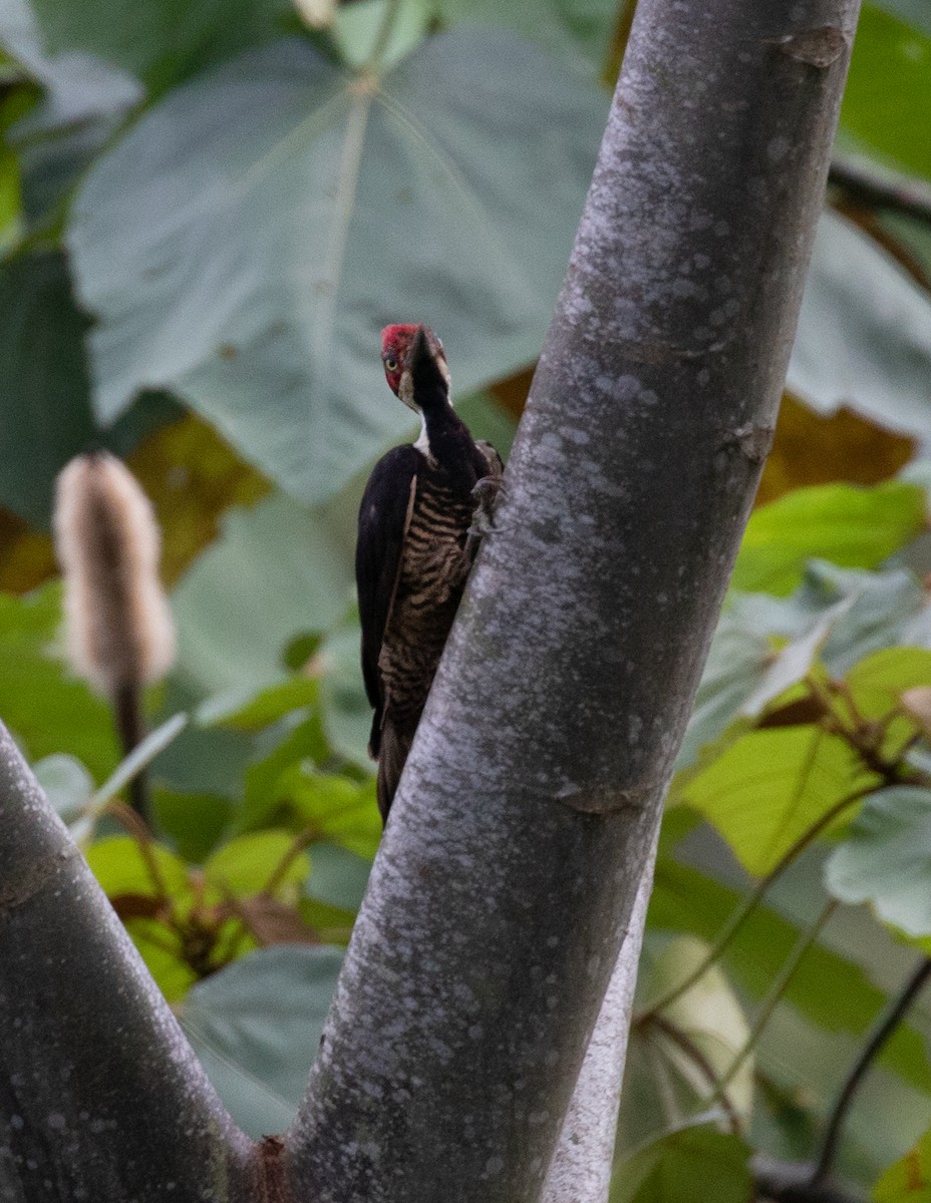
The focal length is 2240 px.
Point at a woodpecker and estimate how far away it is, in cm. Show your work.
Location: (416, 545)
Endpoints: (384, 819), (438, 339)
Apparent size = √((438 - 384)² + (819 - 339)²) = 483 px
Physical size ≈ 27.3 cm
Depth = focal length · physical size / apparent size = 2240 · 27.3 / 483 = 126.6 cm
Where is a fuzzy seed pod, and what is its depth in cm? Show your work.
Location: (112, 576)
Endpoints: (93, 453), (129, 687)
Apparent size = √((129 - 93)² + (687 - 453)²) = 237 px
Physical size ≈ 16.7 cm
Depth = focal length · physical size / apparent size = 2240 · 16.7 / 237 = 157.8 cm
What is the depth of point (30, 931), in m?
0.995
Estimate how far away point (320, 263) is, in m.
1.825
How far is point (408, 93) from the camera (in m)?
1.949
